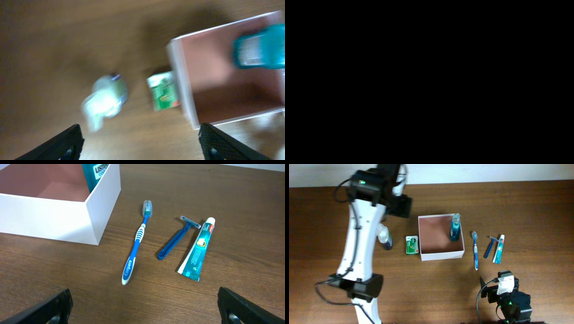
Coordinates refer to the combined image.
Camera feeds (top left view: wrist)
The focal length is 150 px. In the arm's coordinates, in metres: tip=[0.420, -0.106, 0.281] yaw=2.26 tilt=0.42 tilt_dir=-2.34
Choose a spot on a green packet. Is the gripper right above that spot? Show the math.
Green packet: pixel (163, 91)
Spot straight below the gripper: (148, 88)
Gap right in the image ≈ 0.037 m
Gap up in the image ≈ -0.004 m
Image right, in the arm's axes = (cos(yaw), sin(yaw)) = (cos(2.26), sin(2.26)) = (-0.636, 0.772)
Image up, in the arm's axes = (-sin(yaw), cos(yaw)) = (-0.772, -0.636)
Move = gap right × image right + gap up × image up = 0.037 × (-0.636, 0.772) + (-0.004) × (-0.772, -0.636) = (-0.020, 0.031) m
Target = tip + move = (0.420, -0.106) + (-0.020, 0.031) = (0.400, -0.075) m
Length of the move = √((-0.020)² + 0.031²) = 0.037 m
Lined up (within 0.02 m)? 0.037 ≥ 0.02, so no
